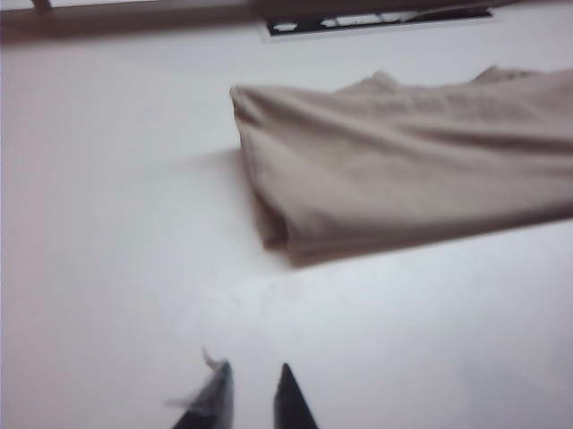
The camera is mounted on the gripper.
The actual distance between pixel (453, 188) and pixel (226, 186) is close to 228 mm.
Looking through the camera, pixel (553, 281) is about 345 mm away.
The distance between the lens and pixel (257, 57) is 552 mm.
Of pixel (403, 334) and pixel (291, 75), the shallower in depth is pixel (403, 334).
